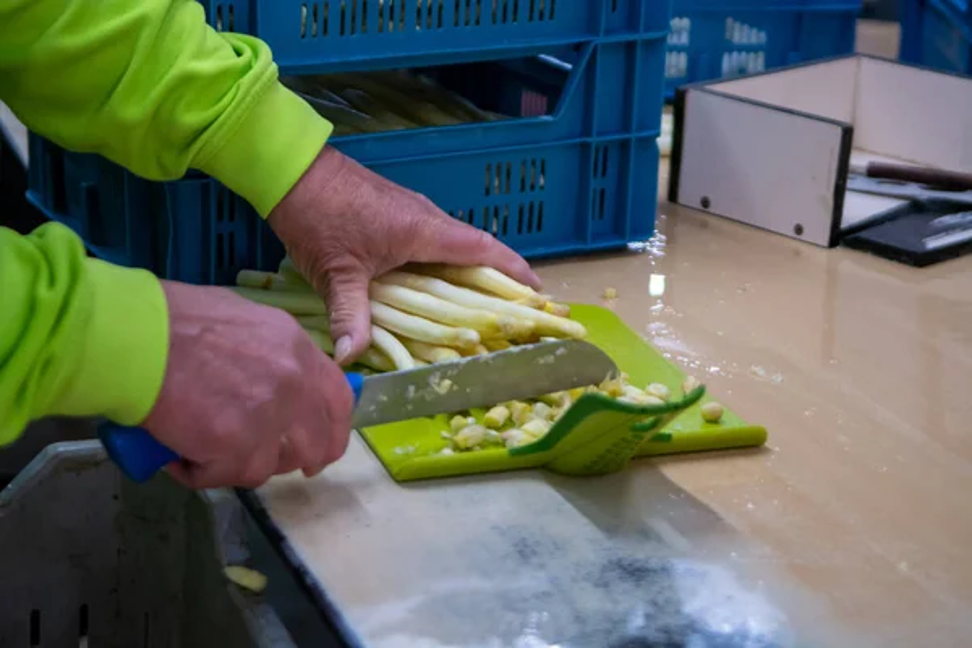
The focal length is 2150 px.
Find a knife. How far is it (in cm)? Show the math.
Position in the image: (413, 394)
Edge pixels: (107, 452), (608, 360)
Apparent size = √((608 - 107)² + (452 - 360)²) = 509 px
Real size ≈ 33.4 cm
Distance = focal length × real size / apparent size = 2150 × 33.4 / 509 = 141.1 cm
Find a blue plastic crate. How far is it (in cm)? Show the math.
Position in the image: (457, 167)
Edge pixels: (44, 211), (656, 133)
Apparent size = √((656 - 44)² + (211 - 133)²) = 617 px
Real size ≈ 48.9 cm
Distance = focal length × real size / apparent size = 2150 × 48.9 / 617 = 170.4 cm
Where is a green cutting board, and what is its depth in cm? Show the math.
Position in the image: (582, 425)
Edge pixels: (378, 457), (763, 428)
Apparent size = √((763 - 378)² + (457 - 428)²) = 386 px
Real size ≈ 25.1 cm
Distance = focal length × real size / apparent size = 2150 × 25.1 / 386 = 139.8 cm
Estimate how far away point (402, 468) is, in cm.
138.2
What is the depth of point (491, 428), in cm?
142.9
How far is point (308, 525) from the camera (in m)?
1.338
